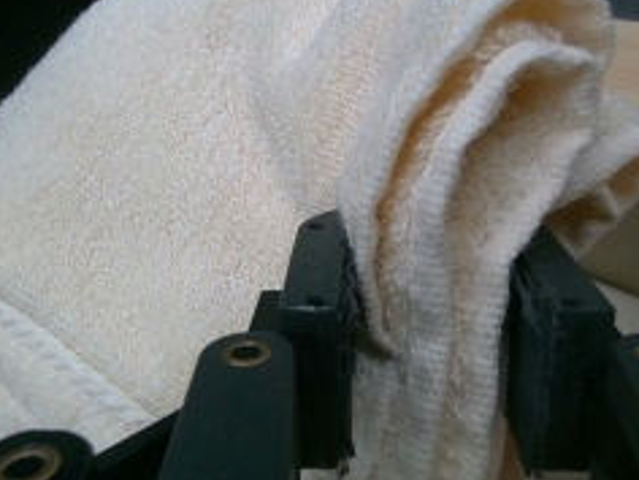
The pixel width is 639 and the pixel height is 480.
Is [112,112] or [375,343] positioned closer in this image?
[375,343]

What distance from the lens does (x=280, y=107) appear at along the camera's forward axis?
0.105m

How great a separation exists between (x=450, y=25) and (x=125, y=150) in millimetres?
77

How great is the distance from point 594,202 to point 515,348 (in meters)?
0.038

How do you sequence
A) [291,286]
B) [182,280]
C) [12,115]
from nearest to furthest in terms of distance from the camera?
[291,286]
[182,280]
[12,115]

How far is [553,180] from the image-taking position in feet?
0.269

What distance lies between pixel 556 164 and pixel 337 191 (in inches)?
1.29

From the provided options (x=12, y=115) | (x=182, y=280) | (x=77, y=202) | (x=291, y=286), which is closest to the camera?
(x=291, y=286)

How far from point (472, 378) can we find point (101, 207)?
8.3 cm

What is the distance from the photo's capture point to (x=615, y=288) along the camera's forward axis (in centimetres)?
24.4

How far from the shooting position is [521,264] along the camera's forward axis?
0.270ft

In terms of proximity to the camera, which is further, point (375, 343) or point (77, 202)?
point (77, 202)

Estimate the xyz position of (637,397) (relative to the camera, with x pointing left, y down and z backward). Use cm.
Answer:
(-3.4, 1.7, -6.0)

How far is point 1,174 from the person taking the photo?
160 mm

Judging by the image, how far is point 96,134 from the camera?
0.140 m

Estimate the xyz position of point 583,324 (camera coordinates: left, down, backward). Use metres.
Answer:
(-0.032, 0.010, -0.069)

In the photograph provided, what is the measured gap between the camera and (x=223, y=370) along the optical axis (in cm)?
6.6

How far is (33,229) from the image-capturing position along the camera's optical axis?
0.138m

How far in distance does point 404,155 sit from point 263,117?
1.41 inches

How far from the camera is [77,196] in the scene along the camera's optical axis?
13.2cm

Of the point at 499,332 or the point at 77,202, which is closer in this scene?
the point at 499,332

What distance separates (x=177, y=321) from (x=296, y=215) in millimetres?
25

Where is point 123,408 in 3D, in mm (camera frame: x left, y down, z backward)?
(30, 26, -94)
